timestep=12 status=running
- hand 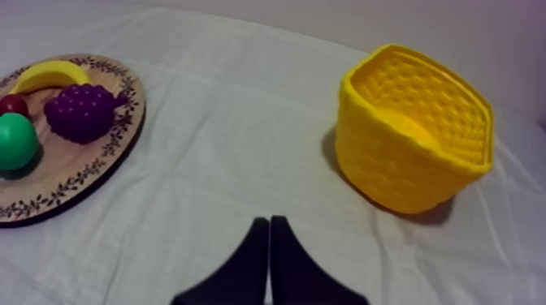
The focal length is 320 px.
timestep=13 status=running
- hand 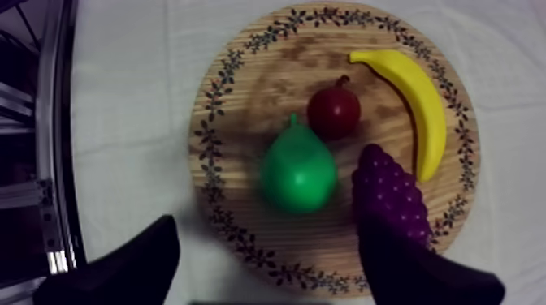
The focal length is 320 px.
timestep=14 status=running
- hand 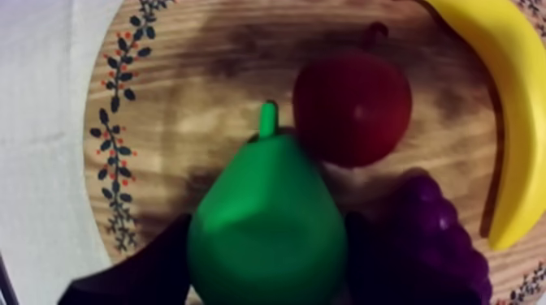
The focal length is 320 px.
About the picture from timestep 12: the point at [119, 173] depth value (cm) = 29.1
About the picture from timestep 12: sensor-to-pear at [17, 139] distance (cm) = 23.2
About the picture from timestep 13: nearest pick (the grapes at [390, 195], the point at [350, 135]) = grapes at [390, 195]
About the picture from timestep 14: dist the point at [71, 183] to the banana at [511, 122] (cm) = 24.0
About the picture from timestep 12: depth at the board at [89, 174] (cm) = 26.6
